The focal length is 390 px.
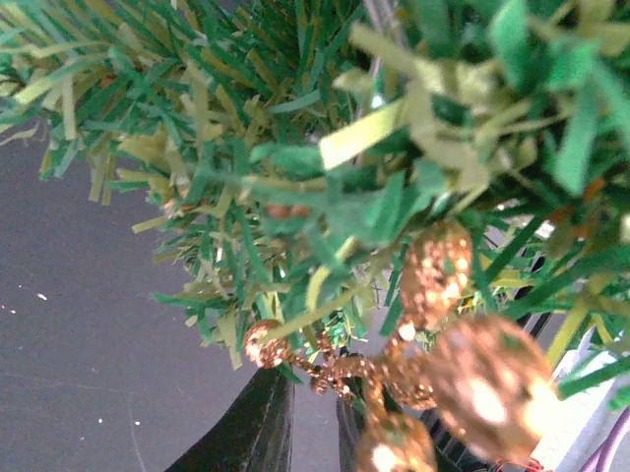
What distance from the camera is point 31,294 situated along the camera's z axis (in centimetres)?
25.1

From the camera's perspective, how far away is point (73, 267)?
0.827 feet

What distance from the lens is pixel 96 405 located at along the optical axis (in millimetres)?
277

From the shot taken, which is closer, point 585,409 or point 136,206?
point 136,206

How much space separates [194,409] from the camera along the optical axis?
0.29 meters

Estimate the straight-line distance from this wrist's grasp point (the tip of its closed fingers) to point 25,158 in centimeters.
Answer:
23.8

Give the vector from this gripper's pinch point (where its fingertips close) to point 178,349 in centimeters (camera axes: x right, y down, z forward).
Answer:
(-10.0, 4.7, 18.4)

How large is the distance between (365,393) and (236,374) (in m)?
0.25

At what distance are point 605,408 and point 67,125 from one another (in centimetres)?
49.0

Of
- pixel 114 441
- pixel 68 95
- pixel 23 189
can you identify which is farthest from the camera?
pixel 114 441

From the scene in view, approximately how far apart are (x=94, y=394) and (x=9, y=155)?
0.558 ft

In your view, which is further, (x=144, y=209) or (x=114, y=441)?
(x=114, y=441)

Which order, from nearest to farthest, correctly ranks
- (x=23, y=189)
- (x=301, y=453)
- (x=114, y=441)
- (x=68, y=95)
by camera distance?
(x=68, y=95)
(x=23, y=189)
(x=114, y=441)
(x=301, y=453)

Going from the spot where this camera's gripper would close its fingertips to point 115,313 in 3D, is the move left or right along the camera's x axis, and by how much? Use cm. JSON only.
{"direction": "left", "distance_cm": 13.9}

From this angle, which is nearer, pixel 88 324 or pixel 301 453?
pixel 88 324

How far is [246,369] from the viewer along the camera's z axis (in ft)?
0.96

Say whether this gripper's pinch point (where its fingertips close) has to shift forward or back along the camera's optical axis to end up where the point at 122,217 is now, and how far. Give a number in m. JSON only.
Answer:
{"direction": "forward", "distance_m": 0.156}

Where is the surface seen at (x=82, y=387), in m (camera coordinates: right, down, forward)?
(-0.166, 0.106, 0.272)

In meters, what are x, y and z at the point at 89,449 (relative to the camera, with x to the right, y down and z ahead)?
(-0.169, 0.157, 0.284)

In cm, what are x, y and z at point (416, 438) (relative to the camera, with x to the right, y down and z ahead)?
(1.5, 2.9, 5.6)

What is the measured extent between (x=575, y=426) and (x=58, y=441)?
0.45 m

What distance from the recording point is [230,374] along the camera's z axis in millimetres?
292

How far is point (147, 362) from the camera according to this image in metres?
0.28

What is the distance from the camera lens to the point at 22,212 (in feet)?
0.78

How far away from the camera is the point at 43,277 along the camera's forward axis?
250 mm

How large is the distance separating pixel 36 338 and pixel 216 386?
126 mm
